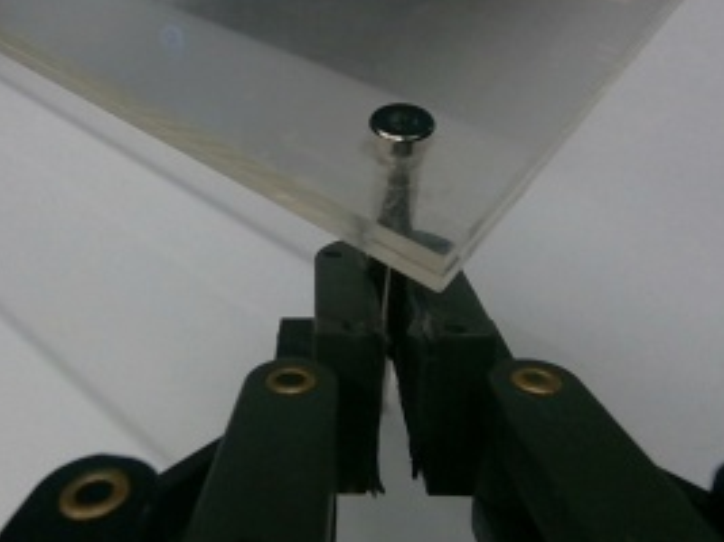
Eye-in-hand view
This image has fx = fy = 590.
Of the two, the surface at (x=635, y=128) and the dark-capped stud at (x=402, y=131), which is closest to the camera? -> The dark-capped stud at (x=402, y=131)
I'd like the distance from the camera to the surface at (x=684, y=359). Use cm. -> 12.5 centimetres
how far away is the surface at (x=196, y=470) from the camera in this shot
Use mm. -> 64 millimetres
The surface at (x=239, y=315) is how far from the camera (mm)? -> 138 millimetres
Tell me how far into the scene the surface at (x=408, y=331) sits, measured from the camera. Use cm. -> 8.2 centimetres
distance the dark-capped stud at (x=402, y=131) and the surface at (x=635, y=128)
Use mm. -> 105 millimetres
